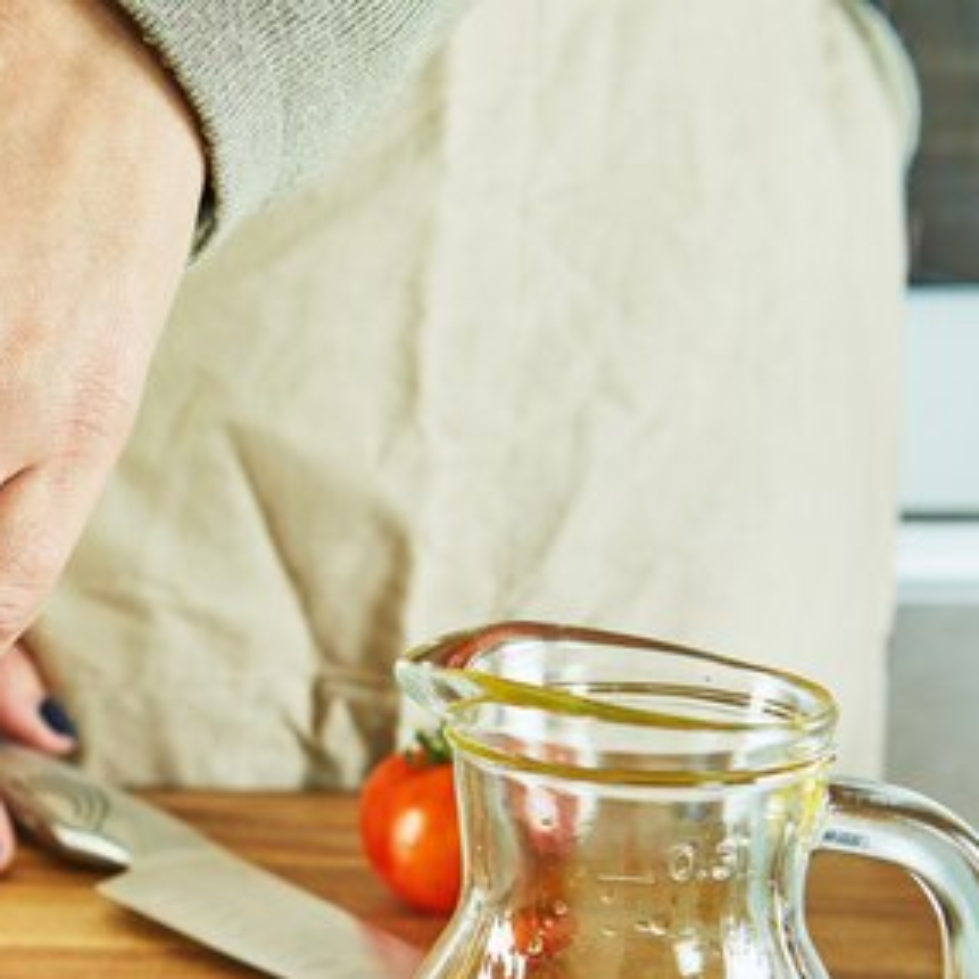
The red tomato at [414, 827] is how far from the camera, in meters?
1.199 meters
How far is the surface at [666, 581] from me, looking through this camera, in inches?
55.9 inches
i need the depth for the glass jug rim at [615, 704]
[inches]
34.8 inches
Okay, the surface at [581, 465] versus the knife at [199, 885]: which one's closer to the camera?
the knife at [199, 885]
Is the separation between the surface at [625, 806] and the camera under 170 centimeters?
yes
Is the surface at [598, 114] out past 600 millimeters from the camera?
yes
